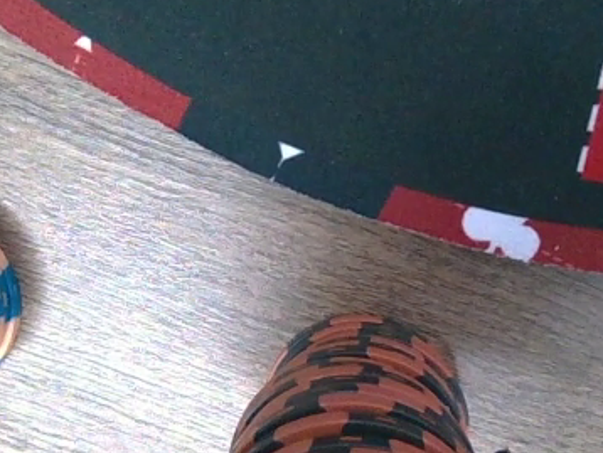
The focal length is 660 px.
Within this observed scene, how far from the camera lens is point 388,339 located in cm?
12.0

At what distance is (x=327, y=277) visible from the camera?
0.430 feet

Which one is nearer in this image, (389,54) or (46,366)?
(389,54)

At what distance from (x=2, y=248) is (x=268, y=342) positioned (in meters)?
0.057

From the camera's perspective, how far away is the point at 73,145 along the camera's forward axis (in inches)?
5.16

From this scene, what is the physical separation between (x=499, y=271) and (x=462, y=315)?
11 millimetres

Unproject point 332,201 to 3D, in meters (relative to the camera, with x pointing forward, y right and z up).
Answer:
(0.125, 0.006, 0.005)

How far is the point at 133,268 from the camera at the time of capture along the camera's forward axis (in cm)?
13.5

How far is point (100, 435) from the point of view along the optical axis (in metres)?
0.143

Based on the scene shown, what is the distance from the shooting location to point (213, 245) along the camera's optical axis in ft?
0.433

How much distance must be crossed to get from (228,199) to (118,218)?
2.2cm

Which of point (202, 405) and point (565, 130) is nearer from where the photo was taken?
point (565, 130)

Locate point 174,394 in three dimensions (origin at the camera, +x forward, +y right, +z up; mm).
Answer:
(139, -27, -36)

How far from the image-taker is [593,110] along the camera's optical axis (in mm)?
117

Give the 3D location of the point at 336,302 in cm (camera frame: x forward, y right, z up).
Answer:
(13.2, 0.7, -1.5)

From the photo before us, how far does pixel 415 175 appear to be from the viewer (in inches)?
4.83

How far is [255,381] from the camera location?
0.137 meters

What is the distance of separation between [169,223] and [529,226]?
0.070 m

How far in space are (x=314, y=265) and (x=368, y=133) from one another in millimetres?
28

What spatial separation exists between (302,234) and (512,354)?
0.161ft
